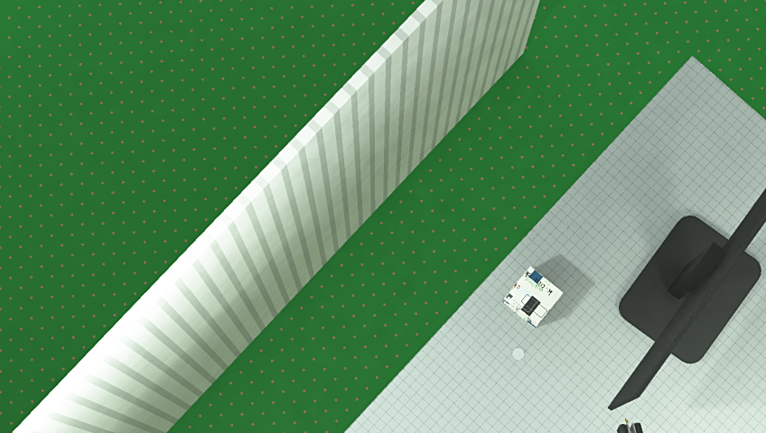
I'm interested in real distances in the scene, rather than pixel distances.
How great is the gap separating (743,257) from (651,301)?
17.9 cm

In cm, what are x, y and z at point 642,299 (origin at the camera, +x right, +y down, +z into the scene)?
(44.7, 14.4, 313.7)

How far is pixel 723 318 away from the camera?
313.2 cm

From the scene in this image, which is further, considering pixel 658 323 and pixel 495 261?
pixel 495 261

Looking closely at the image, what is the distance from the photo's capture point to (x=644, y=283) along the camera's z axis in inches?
123.68

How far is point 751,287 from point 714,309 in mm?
77

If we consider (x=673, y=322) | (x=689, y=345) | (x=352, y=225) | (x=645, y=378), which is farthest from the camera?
(x=352, y=225)

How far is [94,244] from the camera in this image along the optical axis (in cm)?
401.1

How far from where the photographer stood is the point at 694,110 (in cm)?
320.3

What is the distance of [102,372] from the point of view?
280.4 cm

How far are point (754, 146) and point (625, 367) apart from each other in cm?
45.3

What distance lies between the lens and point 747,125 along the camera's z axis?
3199mm

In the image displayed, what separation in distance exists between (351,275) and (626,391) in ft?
4.101

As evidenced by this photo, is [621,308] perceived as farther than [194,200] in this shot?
No

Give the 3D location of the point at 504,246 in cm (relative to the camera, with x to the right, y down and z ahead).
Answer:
(26.7, 6.7, 401.4)

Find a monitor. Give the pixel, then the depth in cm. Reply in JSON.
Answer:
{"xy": [677, 283], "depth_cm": 303.4}

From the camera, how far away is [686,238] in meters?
3.155

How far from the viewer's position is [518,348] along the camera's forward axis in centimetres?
313.0
